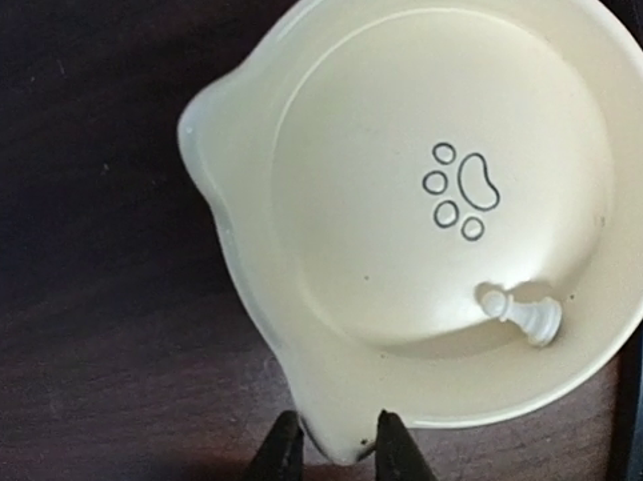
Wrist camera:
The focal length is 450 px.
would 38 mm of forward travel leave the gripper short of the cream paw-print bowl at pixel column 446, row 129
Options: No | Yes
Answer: Yes
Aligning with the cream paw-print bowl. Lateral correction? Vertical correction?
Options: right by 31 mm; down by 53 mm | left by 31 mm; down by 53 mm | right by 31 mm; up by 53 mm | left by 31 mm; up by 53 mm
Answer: right by 31 mm; up by 53 mm
